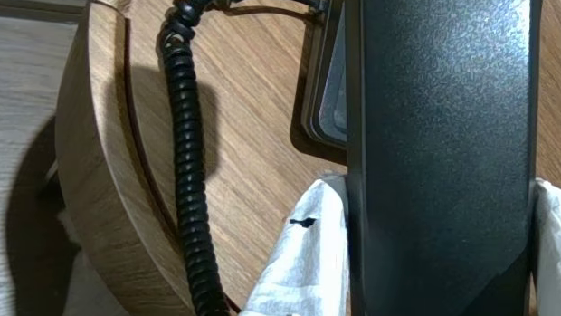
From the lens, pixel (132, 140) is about 0.310 m away.
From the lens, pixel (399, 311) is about 0.118 m away.
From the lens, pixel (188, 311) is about 0.301 m away.
